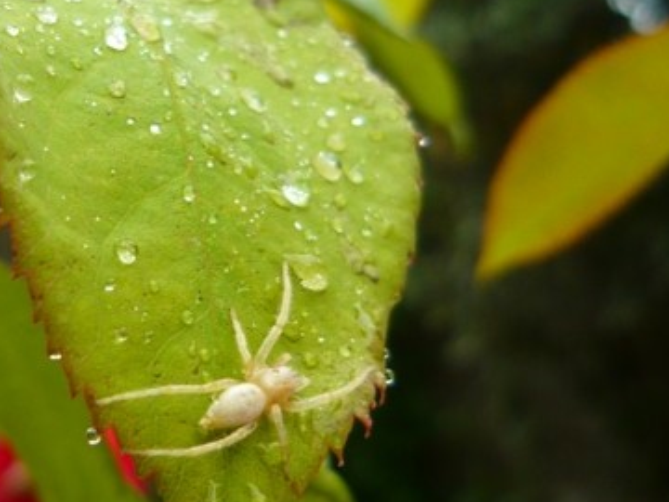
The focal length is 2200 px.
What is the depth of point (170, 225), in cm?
13.2
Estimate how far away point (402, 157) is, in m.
0.149
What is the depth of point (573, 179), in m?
0.251
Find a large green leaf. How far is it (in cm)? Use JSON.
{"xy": [170, 179], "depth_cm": 13.4}
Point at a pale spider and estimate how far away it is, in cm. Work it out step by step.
Pixel: (246, 391)
Endpoints: (131, 450), (376, 369)
Span in pixels = √((376 − 131)² + (450 − 369)²) = 258 px
Physical span ≈ 1.5 cm
Depth = focal length × physical span / span in pixels = 2200 × 1.5 / 258 = 12.8 cm
